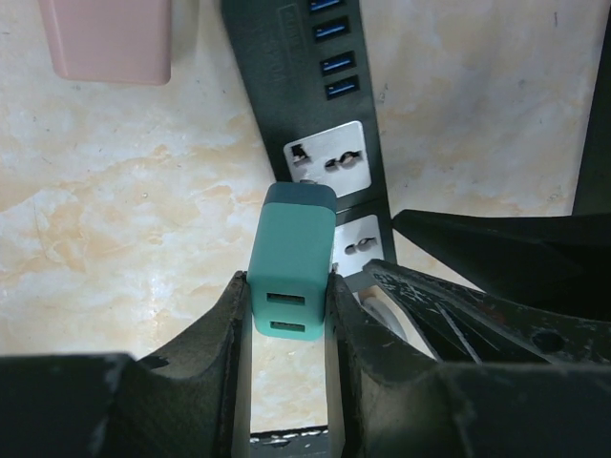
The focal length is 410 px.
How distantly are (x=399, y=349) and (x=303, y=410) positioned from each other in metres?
0.315

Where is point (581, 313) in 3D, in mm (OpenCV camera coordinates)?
(113, 35, 171)

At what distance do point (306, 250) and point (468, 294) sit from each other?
2.82 inches

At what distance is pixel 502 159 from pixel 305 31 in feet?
0.480

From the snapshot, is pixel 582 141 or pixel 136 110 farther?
pixel 582 141

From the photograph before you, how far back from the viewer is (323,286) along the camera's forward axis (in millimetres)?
131

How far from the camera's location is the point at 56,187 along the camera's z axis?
18.8 cm

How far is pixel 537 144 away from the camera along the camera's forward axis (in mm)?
247

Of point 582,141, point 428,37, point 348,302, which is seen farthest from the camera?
point 582,141

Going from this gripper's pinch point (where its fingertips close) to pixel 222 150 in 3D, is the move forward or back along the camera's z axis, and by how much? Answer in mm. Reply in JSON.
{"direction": "forward", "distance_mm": 49}

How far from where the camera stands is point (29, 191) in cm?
18.5

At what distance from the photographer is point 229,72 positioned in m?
0.177

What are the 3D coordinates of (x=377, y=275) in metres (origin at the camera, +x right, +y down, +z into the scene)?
(0.033, 0.021, 0.192)

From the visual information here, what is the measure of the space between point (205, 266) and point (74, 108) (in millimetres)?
108

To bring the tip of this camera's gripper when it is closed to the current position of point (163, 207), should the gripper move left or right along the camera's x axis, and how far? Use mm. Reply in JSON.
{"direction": "left", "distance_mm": 68}

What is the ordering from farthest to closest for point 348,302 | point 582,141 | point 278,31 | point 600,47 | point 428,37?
point 582,141 → point 600,47 → point 428,37 → point 278,31 → point 348,302

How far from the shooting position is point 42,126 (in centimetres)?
17.0

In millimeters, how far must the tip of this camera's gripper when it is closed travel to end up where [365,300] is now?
152

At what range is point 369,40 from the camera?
18.5cm

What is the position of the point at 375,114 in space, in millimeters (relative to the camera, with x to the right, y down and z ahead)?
(33, -54, 198)

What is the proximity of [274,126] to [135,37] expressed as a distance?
7.1 centimetres

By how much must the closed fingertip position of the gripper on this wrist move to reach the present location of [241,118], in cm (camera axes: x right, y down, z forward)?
(-2.5, -7.1, 4.2)

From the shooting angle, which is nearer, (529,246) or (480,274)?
(529,246)

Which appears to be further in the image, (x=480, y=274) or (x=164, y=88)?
(x=480, y=274)

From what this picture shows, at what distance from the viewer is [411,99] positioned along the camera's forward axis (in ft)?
0.683

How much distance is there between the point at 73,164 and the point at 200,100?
6.5 cm

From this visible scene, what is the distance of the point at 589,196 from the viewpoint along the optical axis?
27.0 cm
